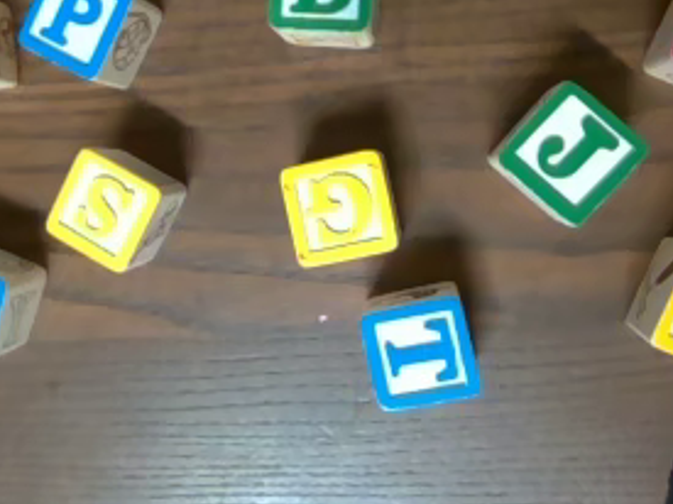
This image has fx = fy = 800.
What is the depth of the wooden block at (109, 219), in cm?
25.2
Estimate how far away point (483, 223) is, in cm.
25.5
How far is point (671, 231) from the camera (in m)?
0.243
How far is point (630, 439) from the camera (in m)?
0.250
